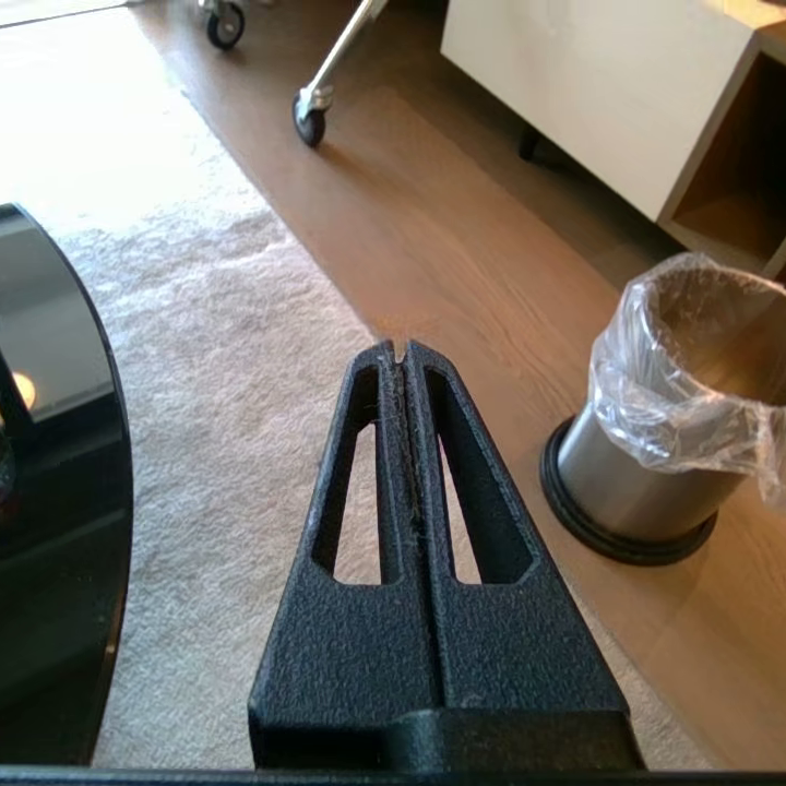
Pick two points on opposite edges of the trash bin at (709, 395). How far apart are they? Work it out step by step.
True size ≈ 36.5 cm
Edges: (617, 558), (775, 282)
Size in the image = √((775 - 617)² + (558 - 282)²) = 318 px
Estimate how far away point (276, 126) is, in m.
1.437
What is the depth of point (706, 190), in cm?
109.6
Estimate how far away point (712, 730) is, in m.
0.776
